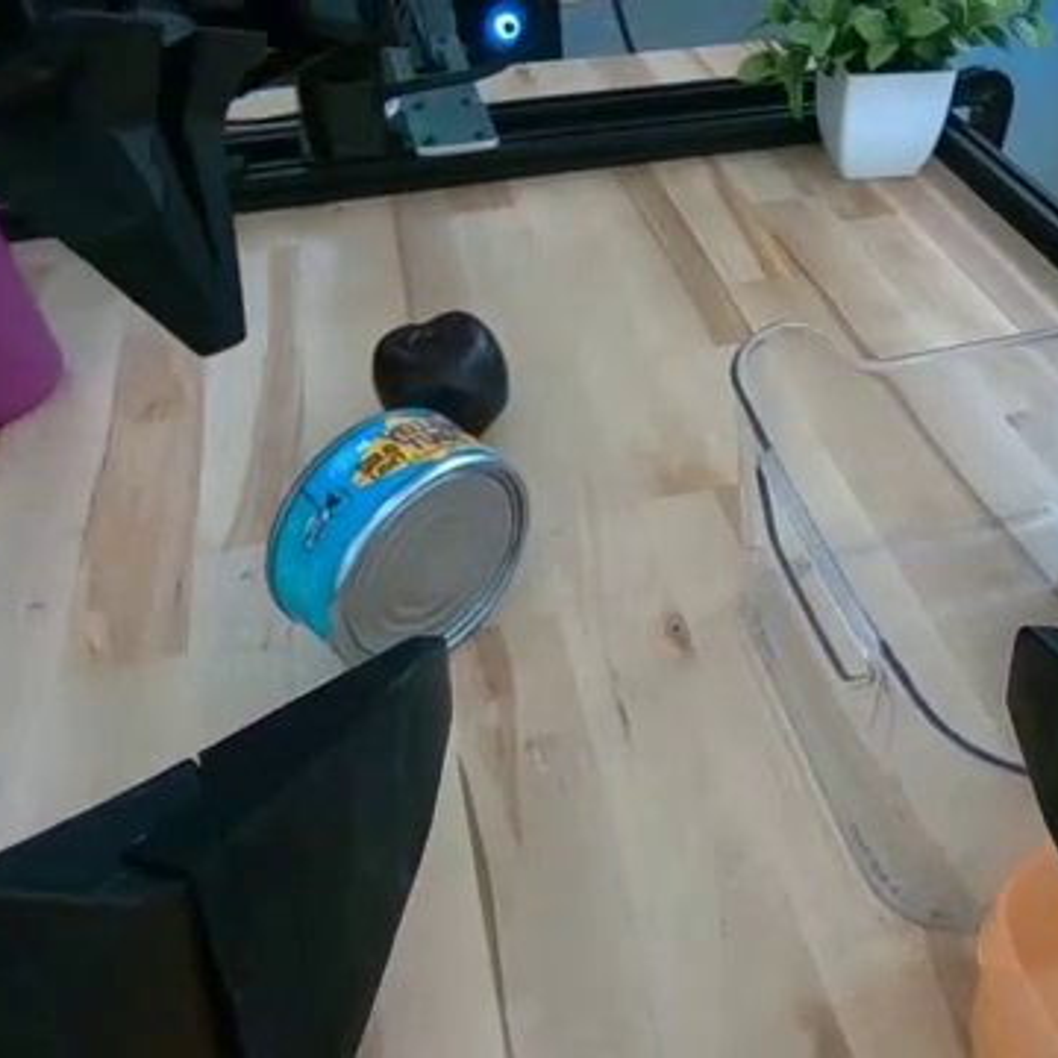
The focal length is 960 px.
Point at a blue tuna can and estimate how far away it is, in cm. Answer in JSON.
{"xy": [404, 524], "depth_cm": 28.6}
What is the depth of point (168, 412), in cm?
43.5
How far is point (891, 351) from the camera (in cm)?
47.4
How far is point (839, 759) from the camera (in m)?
0.313
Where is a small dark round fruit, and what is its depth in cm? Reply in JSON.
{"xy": [442, 371], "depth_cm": 38.5}
